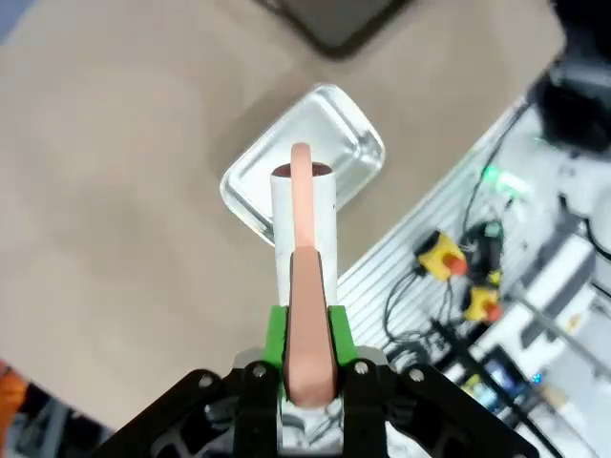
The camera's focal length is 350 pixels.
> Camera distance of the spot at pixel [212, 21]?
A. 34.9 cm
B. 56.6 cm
A.
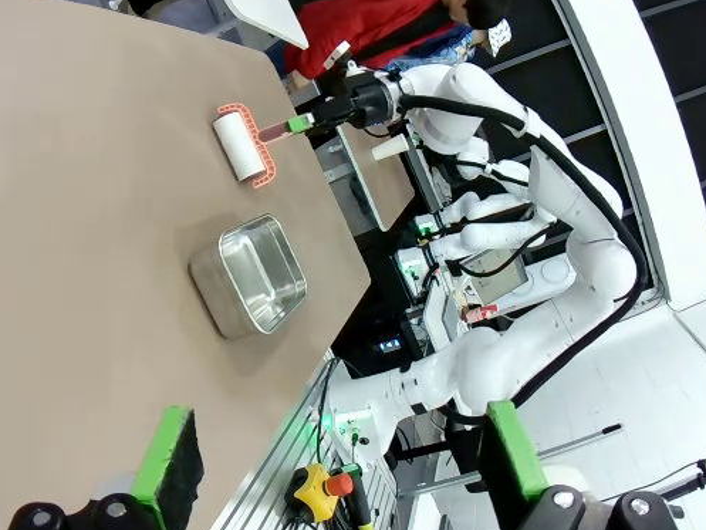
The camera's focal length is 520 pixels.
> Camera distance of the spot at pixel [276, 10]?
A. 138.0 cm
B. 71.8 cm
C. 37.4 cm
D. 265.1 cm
A.
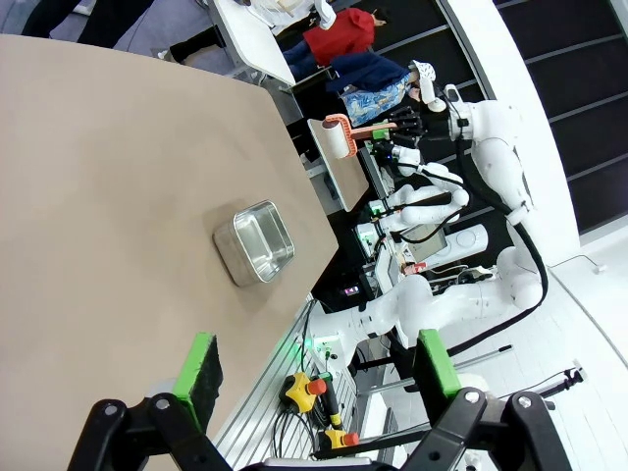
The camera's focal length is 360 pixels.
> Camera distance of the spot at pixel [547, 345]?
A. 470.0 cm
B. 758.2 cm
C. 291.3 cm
C.
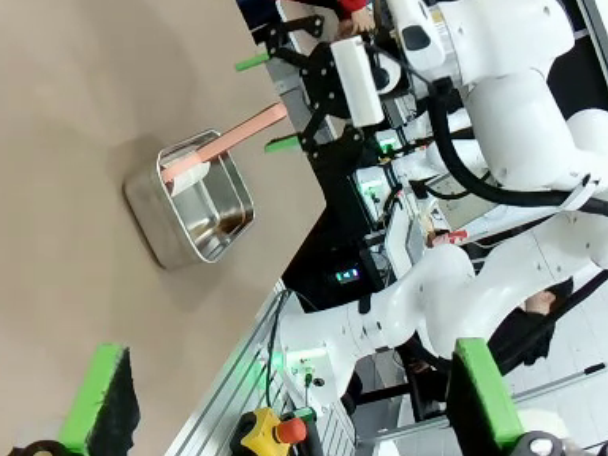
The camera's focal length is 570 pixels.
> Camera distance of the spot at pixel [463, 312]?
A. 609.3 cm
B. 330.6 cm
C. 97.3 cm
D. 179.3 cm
C.
